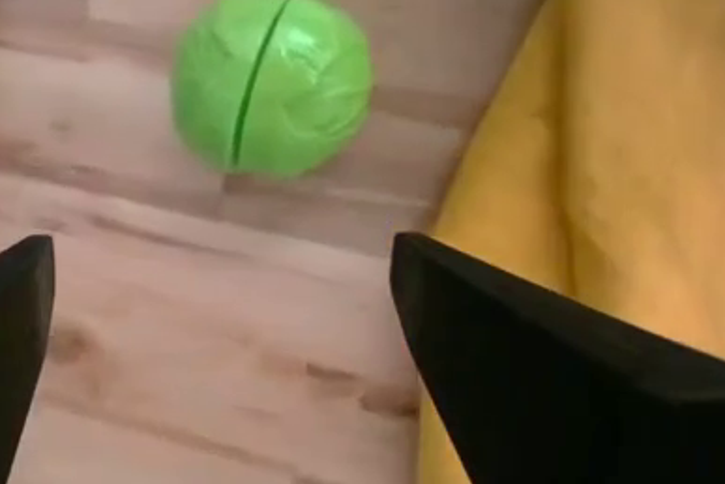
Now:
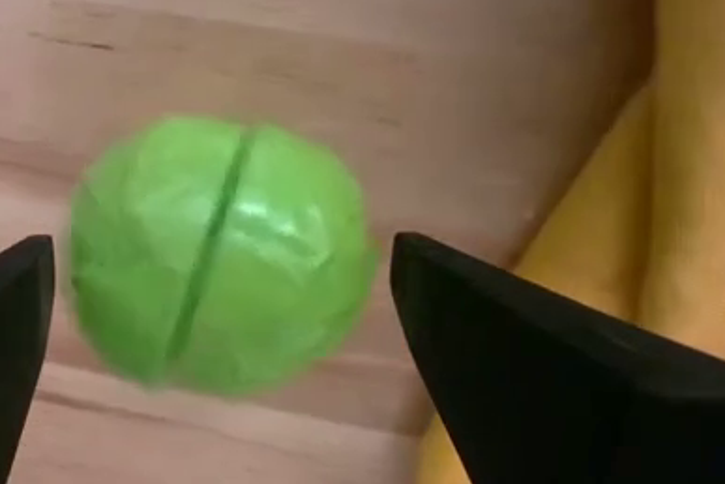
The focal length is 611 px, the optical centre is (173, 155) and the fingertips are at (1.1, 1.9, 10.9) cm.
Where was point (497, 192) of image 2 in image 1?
[469, 58]
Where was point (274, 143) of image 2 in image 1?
[304, 0]
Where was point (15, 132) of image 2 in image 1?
[138, 22]
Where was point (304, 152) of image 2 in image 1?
[325, 7]
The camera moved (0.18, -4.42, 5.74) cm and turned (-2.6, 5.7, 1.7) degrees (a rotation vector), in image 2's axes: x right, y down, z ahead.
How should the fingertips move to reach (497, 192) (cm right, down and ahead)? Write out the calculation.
In image 1: (469, 58)
Lens distortion: small
With the camera's turn undone = (469, 58) rotated by (2.6, -5.7, -1.7) degrees = (396, 26)
Disparity in y = 26 - 192 = -166 px
Pixels from centre = 26 - 155 = -129 px
Depth = (focal length * move down - pixels from centre * move ahead) / disparity = (611 * (-4.42) - (-129) * 5.74) / (-166) = (-2700.62 - (-740.46)) / (-166) = -1960.16 / (-166) = 11.8 cm
Right of the camera = (x - centre x) * depth / focal length = (497 - 173) * 11.8 / 611 = 6.3 cm
Down from the camera = (y - centre y) * depth / focal length = (192 - 155) * 11.8 / 611 = 0.7 cm
From the fingertips = (right, down, depth) - fingertips = (6.3, 0.7, 11.8) - (1.1, 1.9, 10.9) = (5.2, -1.2, 0.9) cm
Would closing now pinch that exact spot? no
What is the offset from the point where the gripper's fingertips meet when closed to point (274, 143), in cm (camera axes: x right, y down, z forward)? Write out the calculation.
In image 1: (304, 0)
Lens distortion: small
With the camera's turn undone = (304, 0) rotated by (2.6, -5.7, -1.7) degrees = (238, -30)
Disparity in y = -30 - 143 = -173 px
Pixels from centre = -30 - 155 = -185 px
Depth = (focal length * move down - pixels from centre * move ahead) / disparity = (611 * (-4.42) - (-185) * 5.74) / (-173) = (-2700.62 - (-1061.9)) / (-173) = -1638.72 / (-173) = 9.5 cm
Right of the camera = (x - centre x) * depth / focal length = (274 - 173) * 9.5 / 611 = 1.6 cm
Down from the camera = (y - centre y) * depth / focal length = (143 - 155) * 9.5 / 611 = -0.2 cm
From the fingertips = (right, down, depth) - fingertips = (1.6, -0.2, 9.5) - (1.1, 1.9, 10.9) = (0.5, -2.1, -1.4) cm
Would closing now pinch that exact spot? no
